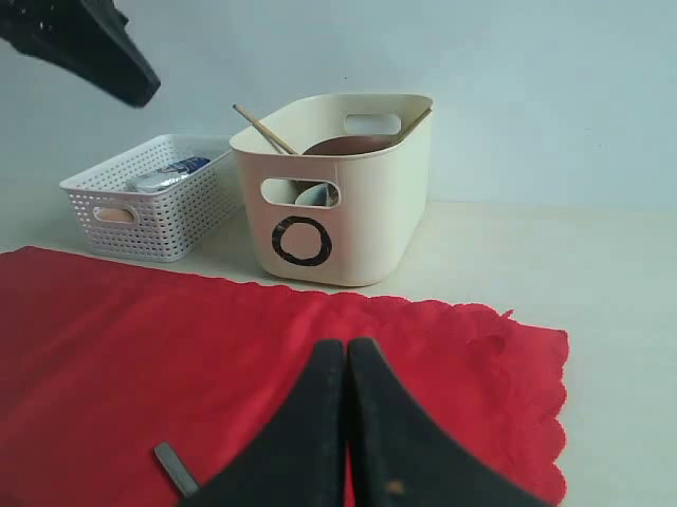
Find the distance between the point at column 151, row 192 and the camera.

58.3 cm

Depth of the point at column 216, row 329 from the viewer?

45.7 cm

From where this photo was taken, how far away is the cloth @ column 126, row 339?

45.6 cm

